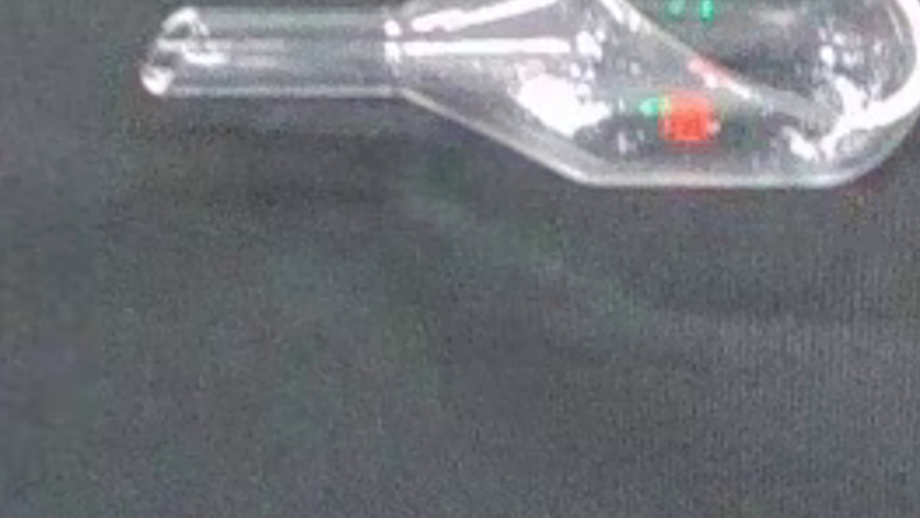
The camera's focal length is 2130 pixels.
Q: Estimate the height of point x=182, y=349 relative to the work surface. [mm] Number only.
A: 0
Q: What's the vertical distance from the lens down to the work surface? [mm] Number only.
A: 244
